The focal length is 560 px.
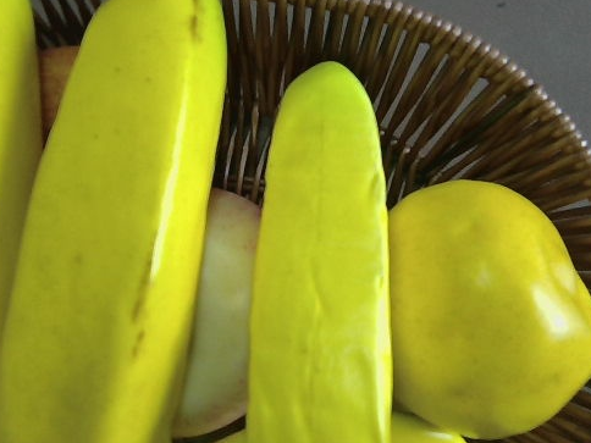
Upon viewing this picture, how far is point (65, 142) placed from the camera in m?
0.134

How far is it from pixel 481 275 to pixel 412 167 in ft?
0.248

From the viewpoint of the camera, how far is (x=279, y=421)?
126 millimetres

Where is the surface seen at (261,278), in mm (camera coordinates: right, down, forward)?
(-8, 14, 141)

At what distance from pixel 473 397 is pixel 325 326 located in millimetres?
50

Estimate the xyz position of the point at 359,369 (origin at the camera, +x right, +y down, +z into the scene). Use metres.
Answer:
(0.015, 0.034, 0.128)

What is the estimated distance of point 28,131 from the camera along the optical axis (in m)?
0.153

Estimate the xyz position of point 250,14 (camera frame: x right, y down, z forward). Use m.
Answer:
(-0.015, -0.069, 0.188)

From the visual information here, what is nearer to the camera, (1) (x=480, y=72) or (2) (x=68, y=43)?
(1) (x=480, y=72)

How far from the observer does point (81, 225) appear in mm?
128

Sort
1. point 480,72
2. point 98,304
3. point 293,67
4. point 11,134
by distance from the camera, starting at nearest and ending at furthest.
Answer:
point 98,304, point 11,134, point 480,72, point 293,67

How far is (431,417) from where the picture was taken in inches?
6.34

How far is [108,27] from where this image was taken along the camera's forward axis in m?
0.140

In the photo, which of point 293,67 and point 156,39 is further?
point 293,67

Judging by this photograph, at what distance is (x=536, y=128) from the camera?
17.9 cm

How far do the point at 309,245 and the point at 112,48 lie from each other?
0.068m

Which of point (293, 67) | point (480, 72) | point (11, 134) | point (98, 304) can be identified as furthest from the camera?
point (293, 67)

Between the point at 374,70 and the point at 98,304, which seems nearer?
the point at 98,304

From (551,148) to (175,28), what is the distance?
0.120 metres

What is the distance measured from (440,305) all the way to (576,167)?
69 millimetres

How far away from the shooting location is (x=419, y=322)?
0.151 metres

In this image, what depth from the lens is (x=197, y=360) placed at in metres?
0.153

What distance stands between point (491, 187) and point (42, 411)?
134 millimetres
